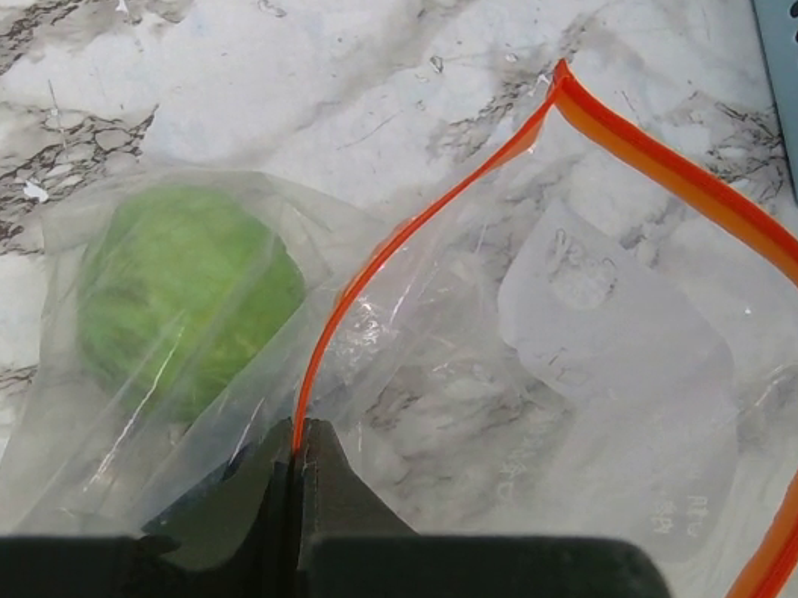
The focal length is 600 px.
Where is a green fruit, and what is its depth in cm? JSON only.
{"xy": [188, 283], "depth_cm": 19.7}
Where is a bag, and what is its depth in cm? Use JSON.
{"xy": [544, 359], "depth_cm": 26.8}
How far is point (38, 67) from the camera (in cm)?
22.3
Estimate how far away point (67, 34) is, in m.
0.23
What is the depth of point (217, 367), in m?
0.20
